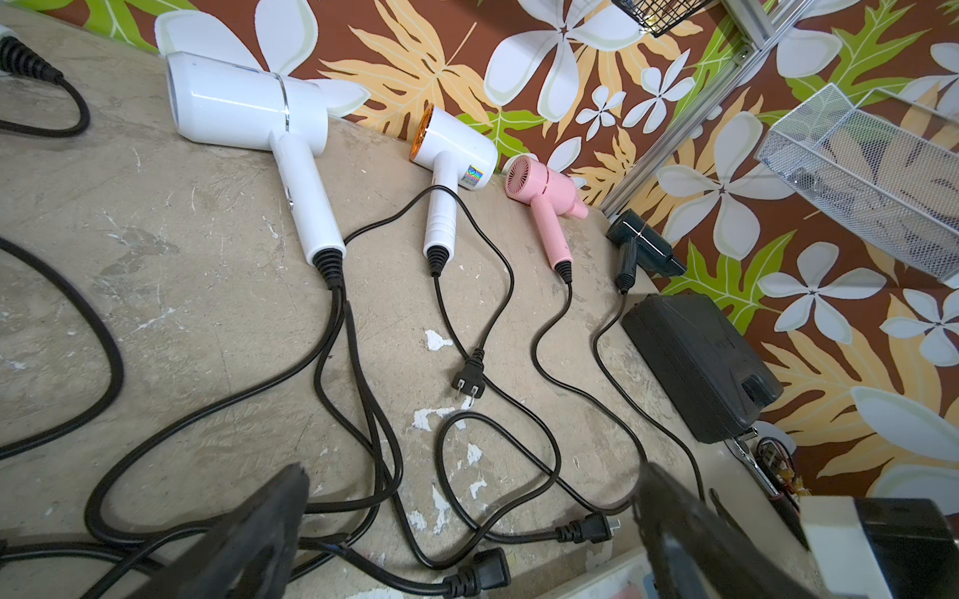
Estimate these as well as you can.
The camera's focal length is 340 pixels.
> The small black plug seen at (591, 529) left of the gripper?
No.
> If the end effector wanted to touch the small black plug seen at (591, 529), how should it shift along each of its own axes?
Right by 9.0 cm, then down by 18.3 cm, then forward by 9.4 cm.
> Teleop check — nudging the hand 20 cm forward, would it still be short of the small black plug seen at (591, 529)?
No.
